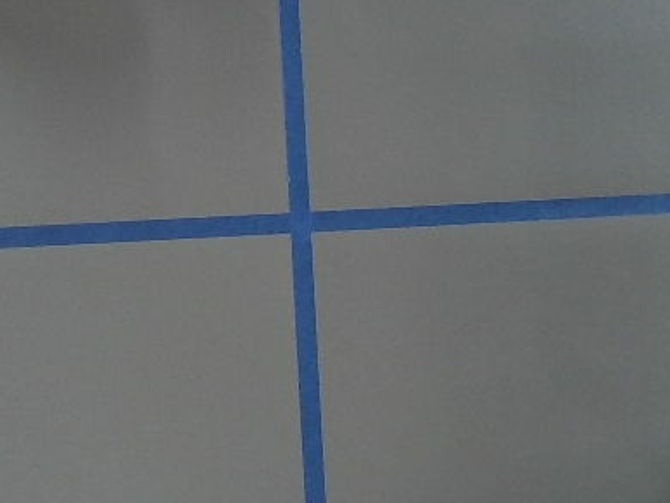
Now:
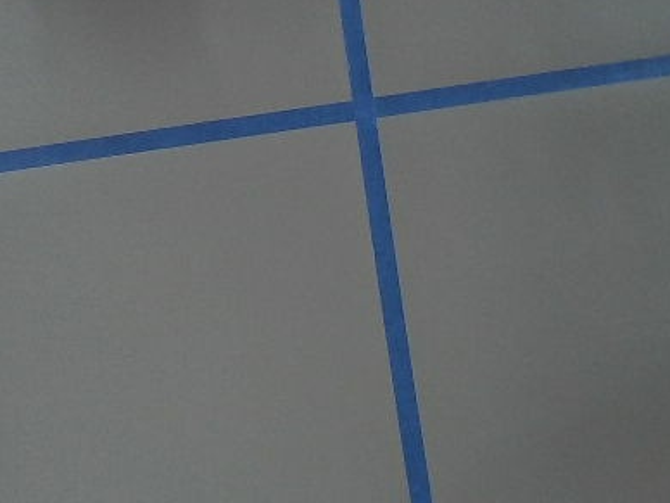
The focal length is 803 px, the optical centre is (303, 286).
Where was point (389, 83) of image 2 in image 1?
[326, 199]
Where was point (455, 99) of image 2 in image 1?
[389, 221]
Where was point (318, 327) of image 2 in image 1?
[236, 435]
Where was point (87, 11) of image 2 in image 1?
[29, 96]
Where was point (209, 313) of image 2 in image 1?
[128, 413]
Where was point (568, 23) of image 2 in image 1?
[504, 158]
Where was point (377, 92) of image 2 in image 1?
[314, 207]
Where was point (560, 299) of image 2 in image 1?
[473, 426]
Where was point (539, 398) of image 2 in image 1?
out of view
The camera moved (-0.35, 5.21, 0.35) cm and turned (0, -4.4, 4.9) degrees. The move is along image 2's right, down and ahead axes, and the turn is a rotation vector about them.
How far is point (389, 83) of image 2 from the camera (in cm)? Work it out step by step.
Match in image 1: (326, 199)
Lens distortion: small
Corrected for the turn = (326, 199) rotated by (0, 4.4, -4.9) degrees = (380, 194)
Shift in y = 194 − 83 = 111 px
Pixels from centre = 194 − 286 = -92 px
Depth = (focal length × move down − pixels from centre × move ahead) / shift = (803 × 5.21 − (-92) × 0.35) / 111 = (4183.63 − (-32.2)) / 111 = 4215.83 / 111 = 38.0 cm
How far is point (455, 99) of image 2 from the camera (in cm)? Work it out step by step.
Match in image 1: (389, 221)
Lens distortion: small
Corrected for the turn = (389, 221) rotated by (0, 4.4, -4.9) degrees = (446, 210)
Shift in y = 210 − 99 = 111 px
Pixels from centre = 210 − 286 = -76 px
Depth = (focal length × move down − pixels from centre × move ahead) / shift = (803 × 5.21 − (-76) × 0.35) / 111 = (4183.63 − (-26.6)) / 111 = 4210.23 / 111 = 37.9 cm
